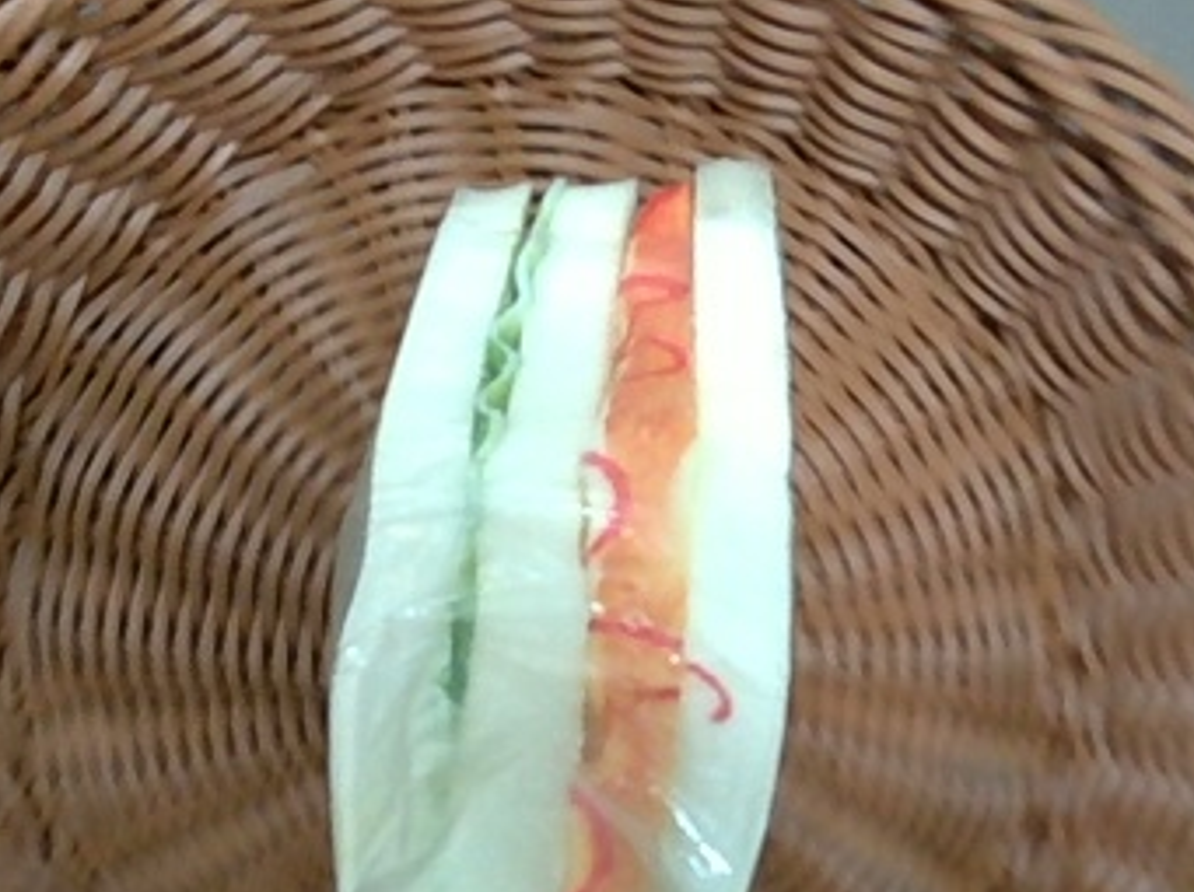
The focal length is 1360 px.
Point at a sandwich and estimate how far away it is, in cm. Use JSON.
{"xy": [565, 708], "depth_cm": 13.2}
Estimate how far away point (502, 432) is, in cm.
14.4
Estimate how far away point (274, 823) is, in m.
0.280
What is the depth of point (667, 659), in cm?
13.4
